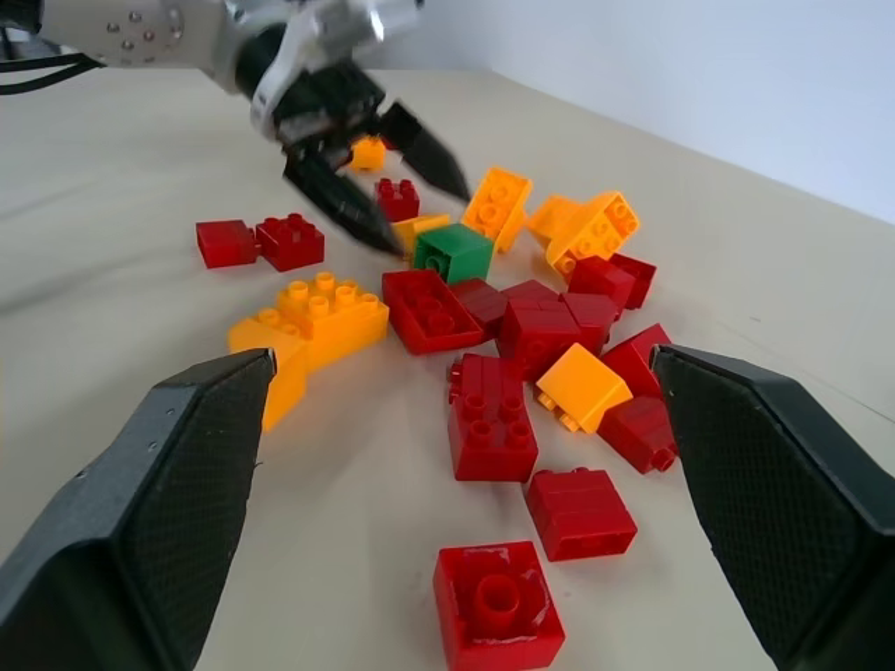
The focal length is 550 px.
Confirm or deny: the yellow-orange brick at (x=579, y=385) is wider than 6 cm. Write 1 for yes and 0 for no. 0
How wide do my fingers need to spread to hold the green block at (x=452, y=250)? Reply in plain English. Side to side, the width of the green block at (x=452, y=250) is about 4.6 cm.
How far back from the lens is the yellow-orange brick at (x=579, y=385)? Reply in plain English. The range from the camera to the yellow-orange brick at (x=579, y=385) is 25.0 cm.
